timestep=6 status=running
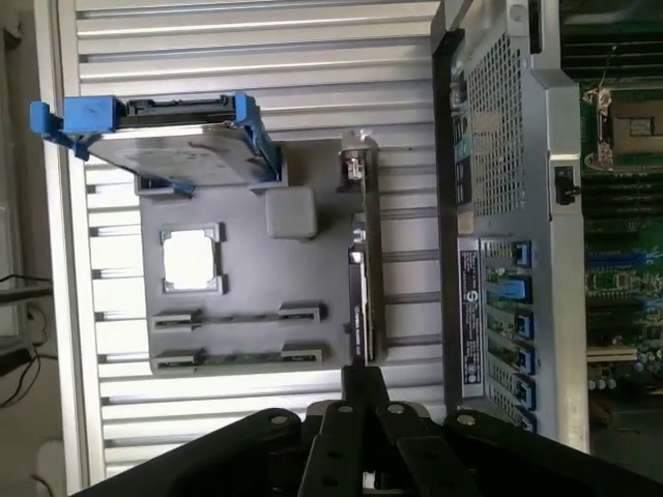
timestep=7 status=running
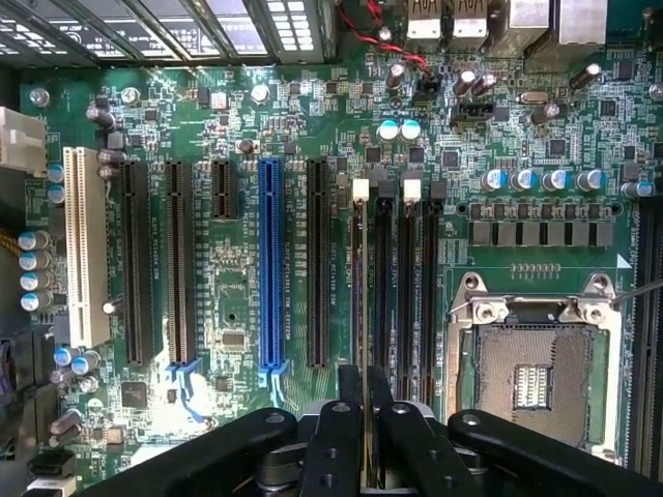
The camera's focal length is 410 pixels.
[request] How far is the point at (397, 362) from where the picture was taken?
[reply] 18.2 centimetres.
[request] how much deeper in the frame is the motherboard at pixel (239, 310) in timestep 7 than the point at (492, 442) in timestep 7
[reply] 9.4 centimetres.
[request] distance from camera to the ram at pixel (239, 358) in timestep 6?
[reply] 36.7 centimetres.
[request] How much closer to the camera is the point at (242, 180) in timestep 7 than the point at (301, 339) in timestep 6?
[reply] 18.8 centimetres.
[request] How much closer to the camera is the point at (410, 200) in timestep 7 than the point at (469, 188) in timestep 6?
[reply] 16.0 centimetres.
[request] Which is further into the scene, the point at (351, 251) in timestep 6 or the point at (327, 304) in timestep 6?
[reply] The point at (327, 304) in timestep 6.
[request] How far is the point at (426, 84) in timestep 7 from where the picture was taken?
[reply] 16.1 centimetres.
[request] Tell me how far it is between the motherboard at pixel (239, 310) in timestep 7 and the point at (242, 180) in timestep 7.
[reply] 5.8 centimetres.
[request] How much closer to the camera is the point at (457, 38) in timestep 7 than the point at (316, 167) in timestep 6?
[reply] 21.0 centimetres.
